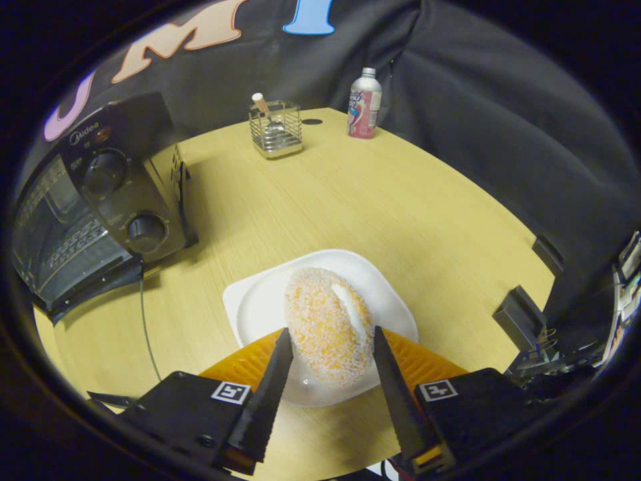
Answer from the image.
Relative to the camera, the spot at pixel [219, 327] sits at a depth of 157 mm.
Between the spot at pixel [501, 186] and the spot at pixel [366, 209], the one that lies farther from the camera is the spot at pixel [501, 186].
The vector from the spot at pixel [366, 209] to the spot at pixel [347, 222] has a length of 34 mm.
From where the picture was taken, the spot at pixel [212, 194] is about 273 mm away.
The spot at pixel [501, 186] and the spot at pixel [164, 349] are 794 mm apart.
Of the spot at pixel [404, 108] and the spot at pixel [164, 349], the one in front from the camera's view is the spot at pixel [164, 349].
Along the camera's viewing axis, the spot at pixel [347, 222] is 236 mm out.
